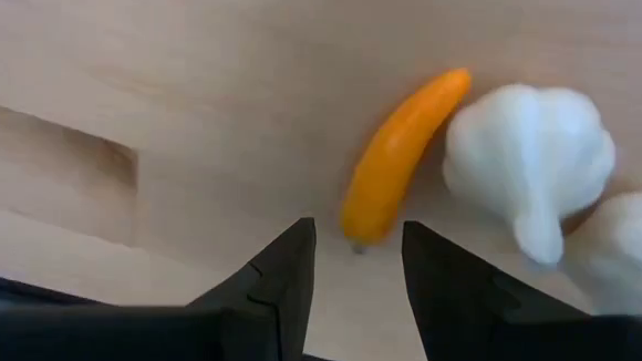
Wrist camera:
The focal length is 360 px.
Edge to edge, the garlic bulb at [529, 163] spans 36 millimeters.
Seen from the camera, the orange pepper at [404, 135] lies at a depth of 85 millimeters.
